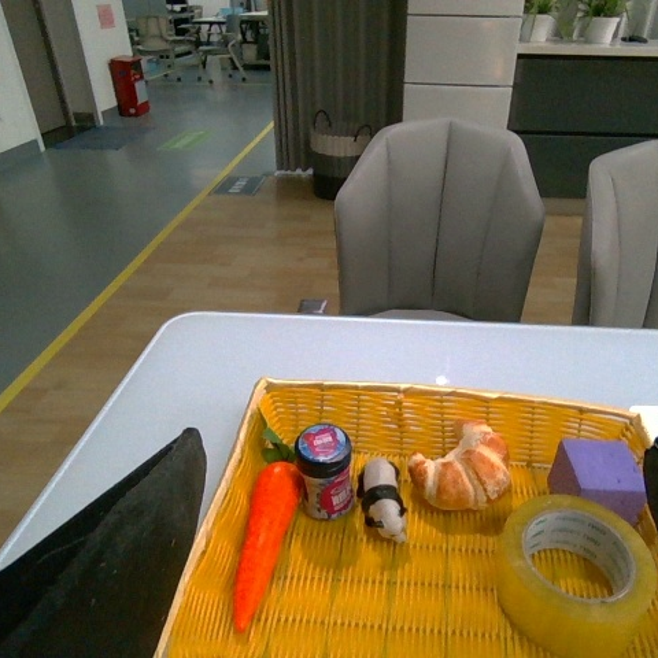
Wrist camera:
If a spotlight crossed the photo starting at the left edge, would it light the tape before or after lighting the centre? after
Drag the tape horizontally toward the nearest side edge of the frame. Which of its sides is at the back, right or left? left
